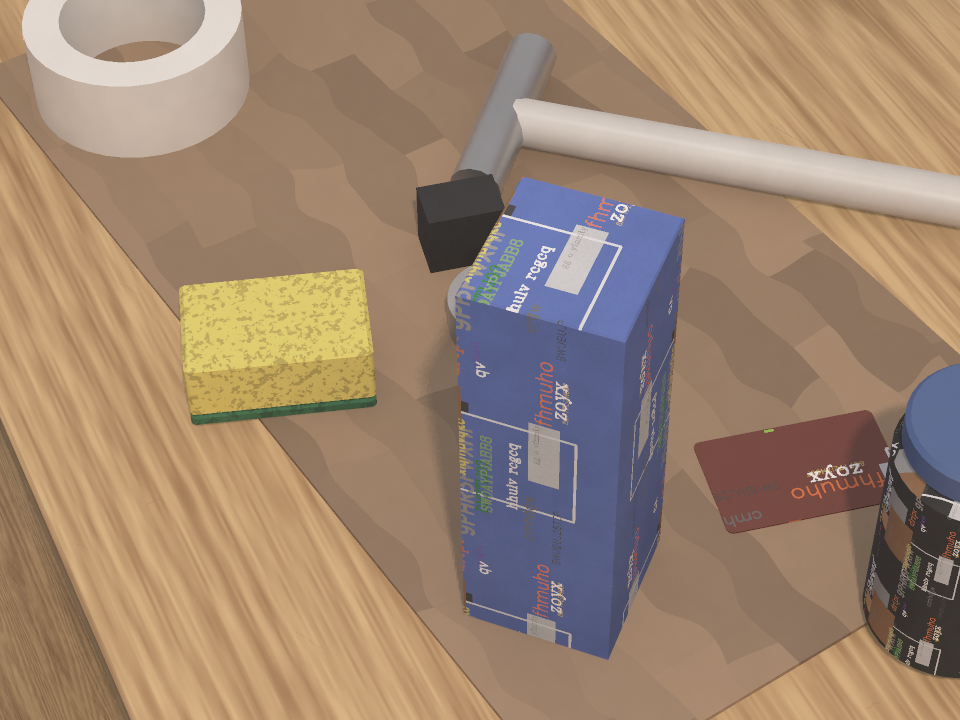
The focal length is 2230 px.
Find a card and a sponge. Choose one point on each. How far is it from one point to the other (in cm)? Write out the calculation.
Card: pixel (796, 471), depth ≈ 100.8 cm
Sponge: pixel (277, 346), depth ≈ 101.2 cm
Difference across the image ≈ 24.1 cm
Depth difference = 101.2 - 100.8 = 0.4 cm
Straight-line distance = √(difference across the image² + depth difference²) = √(24.1² + 0.4²) = 24.1 cm
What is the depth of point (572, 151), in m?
1.14
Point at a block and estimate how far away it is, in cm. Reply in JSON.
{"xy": [456, 220], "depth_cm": 107.5}
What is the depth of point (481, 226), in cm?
108.2
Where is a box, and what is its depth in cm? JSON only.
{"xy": [565, 411], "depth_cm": 83.5}
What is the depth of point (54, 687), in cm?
184.4
